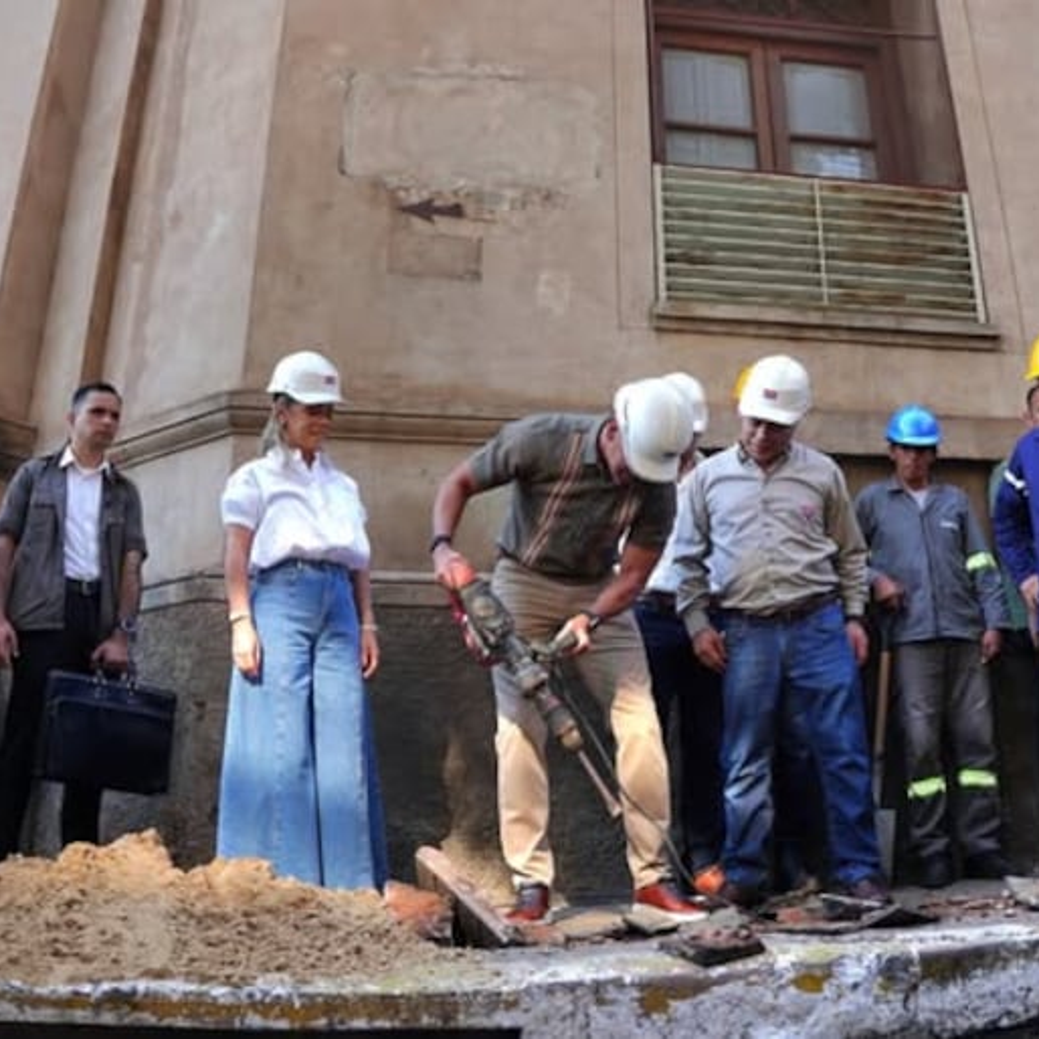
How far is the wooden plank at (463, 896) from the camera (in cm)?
340.6
